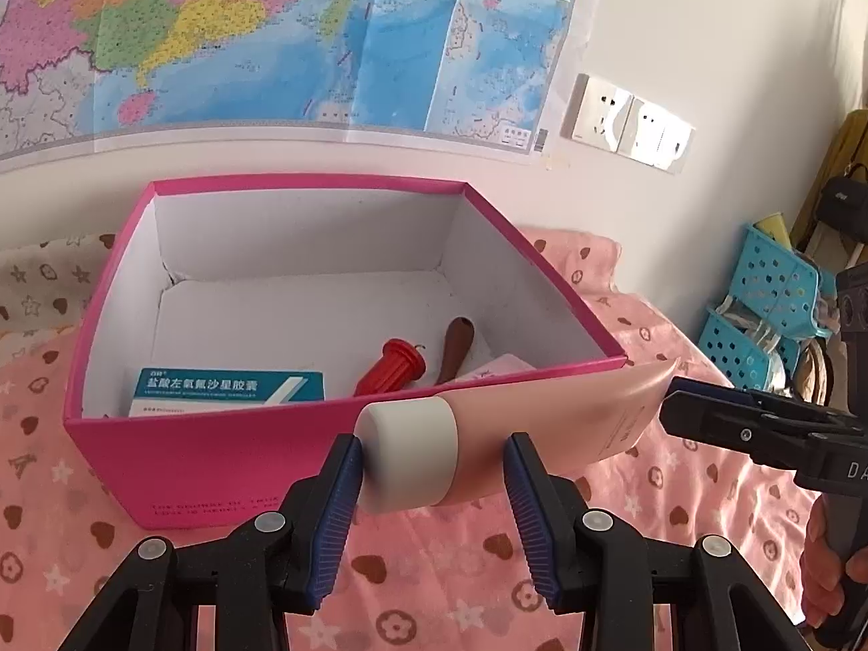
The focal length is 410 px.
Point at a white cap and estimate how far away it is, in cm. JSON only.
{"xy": [408, 439], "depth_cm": 10.9}
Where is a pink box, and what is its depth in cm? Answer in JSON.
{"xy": [278, 270], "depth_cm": 37.0}
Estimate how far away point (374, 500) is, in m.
0.114
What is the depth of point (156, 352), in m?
0.268
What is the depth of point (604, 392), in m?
0.149
